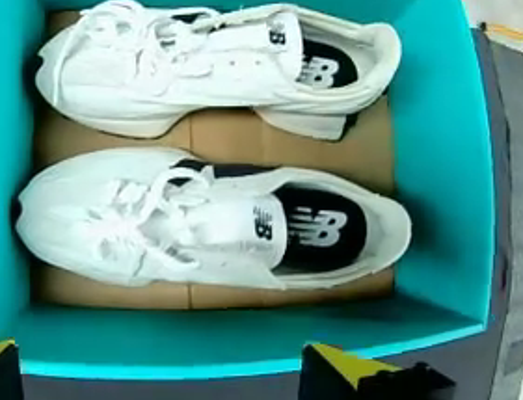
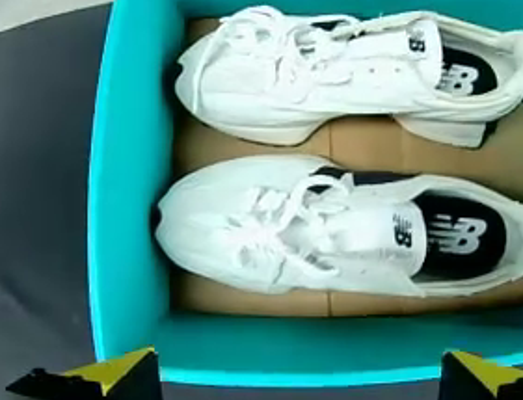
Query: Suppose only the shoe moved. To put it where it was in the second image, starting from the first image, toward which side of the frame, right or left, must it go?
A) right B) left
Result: A
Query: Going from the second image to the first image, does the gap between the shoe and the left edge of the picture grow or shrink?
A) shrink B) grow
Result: A
